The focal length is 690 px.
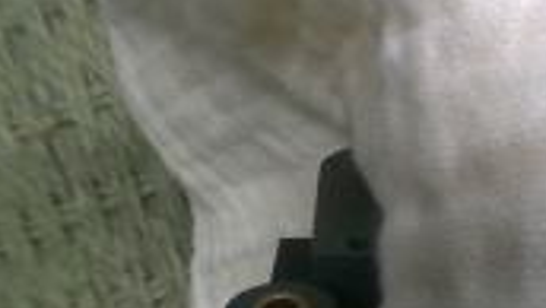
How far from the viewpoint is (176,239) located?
177mm

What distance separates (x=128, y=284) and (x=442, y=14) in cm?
13.0

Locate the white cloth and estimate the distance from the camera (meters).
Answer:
(503,207), 0.061 meters

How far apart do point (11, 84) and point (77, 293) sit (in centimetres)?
5.6

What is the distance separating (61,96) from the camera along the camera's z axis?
7.36 inches

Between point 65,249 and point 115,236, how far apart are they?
13mm

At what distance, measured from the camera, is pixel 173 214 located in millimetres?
178

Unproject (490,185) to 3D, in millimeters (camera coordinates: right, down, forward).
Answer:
(20, 3, 62)

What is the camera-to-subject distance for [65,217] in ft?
0.596

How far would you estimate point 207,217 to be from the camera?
0.520 feet

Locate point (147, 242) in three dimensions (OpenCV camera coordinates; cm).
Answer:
(-3.1, 2.3, 17.8)

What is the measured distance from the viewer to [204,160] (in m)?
0.150

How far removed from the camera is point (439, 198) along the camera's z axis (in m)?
0.065

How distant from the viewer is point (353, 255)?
0.088 m

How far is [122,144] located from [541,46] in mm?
137
